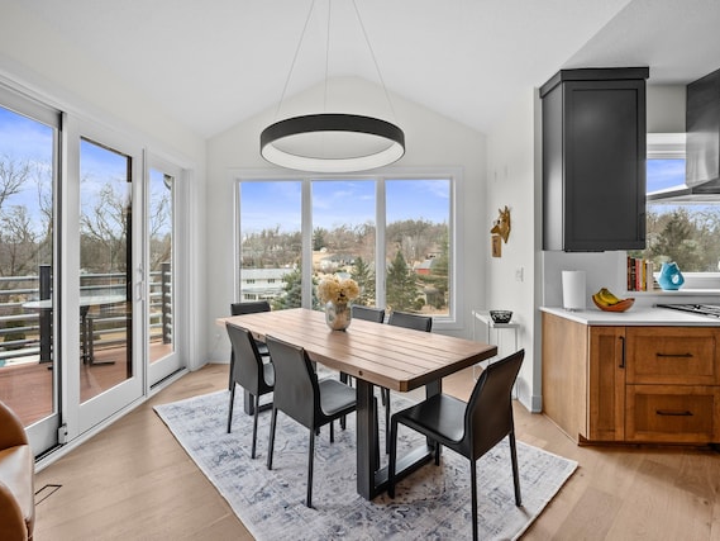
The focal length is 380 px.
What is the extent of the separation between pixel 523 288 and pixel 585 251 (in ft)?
1.80

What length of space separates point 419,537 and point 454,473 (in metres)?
0.56

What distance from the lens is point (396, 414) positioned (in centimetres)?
194

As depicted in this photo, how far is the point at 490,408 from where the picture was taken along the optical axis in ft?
5.59

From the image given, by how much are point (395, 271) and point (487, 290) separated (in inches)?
39.3

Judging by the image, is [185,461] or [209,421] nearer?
[185,461]

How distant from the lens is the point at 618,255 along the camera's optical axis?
303 cm

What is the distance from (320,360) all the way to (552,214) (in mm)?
2046

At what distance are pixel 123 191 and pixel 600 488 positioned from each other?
12.2ft

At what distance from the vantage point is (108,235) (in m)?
2.78

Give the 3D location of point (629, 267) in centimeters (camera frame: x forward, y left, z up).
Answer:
(308, -211, 2)

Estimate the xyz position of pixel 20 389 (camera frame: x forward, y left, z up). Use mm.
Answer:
(2132, 1980, -694)

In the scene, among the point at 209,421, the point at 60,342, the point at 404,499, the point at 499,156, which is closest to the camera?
the point at 404,499

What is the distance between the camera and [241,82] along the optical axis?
3454mm

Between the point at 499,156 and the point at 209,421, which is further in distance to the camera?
the point at 499,156

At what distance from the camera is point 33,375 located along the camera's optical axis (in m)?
2.19

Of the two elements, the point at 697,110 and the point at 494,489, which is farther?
the point at 697,110

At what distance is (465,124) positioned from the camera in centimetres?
410

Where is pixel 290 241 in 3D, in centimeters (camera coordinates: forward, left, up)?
(429, 80, 33)

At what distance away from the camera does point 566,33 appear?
242cm

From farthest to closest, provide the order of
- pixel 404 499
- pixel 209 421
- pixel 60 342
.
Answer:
pixel 209 421 → pixel 60 342 → pixel 404 499

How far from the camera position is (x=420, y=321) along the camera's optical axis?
2.78 metres

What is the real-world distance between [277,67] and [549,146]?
243cm
